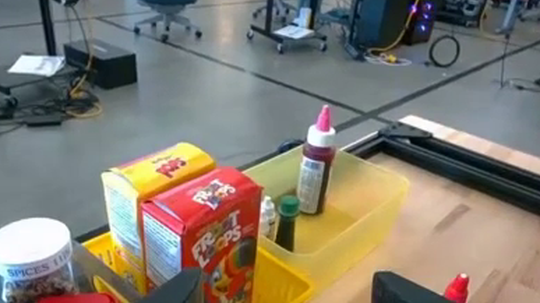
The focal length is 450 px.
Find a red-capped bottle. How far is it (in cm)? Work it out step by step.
Position in the image: (314, 179)
Edges: (309, 212), (326, 104)
Span in pixels = sqrt((326 - 309)**2 + (212 - 104)**2) = 109 px
Real span ~ 11.6 cm
Depth = focal length * real span / span in pixels = 450 * 11.6 / 109 = 47.9 cm
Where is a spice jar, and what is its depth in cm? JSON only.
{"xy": [28, 246], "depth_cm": 25.5}
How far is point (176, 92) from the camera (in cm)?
317.9
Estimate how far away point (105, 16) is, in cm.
478.9
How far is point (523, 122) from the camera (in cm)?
313.1
